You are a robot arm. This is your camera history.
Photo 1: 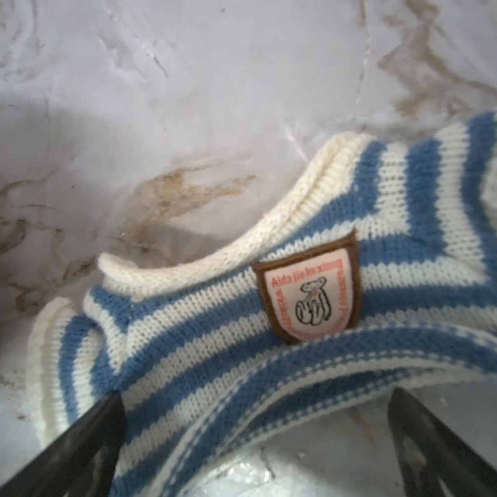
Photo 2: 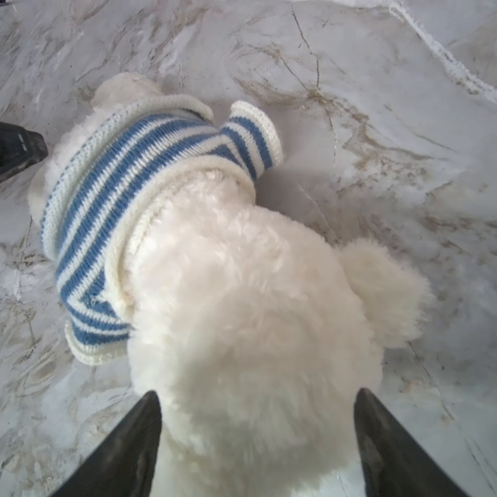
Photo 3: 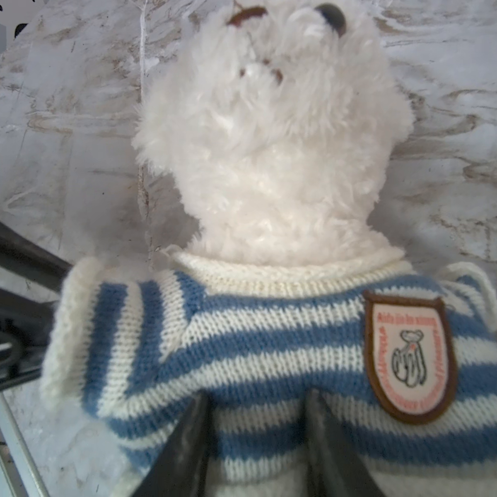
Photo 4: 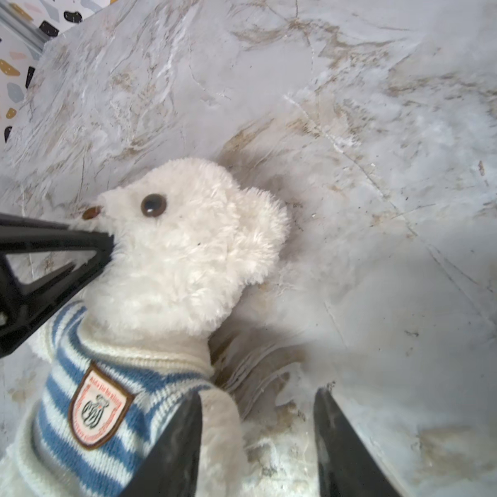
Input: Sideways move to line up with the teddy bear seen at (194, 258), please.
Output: 3.8 cm left
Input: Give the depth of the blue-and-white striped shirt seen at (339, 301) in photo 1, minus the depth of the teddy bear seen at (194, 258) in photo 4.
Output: -8.2 cm
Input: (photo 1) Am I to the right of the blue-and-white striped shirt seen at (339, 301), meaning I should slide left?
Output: no
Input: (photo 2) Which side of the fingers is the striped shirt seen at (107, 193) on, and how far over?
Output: 7.6 cm left
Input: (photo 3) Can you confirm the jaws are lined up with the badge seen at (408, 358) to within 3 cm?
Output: no
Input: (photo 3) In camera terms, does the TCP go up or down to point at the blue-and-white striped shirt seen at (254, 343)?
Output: up
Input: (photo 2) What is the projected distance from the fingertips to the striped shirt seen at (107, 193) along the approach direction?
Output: 7.9 cm
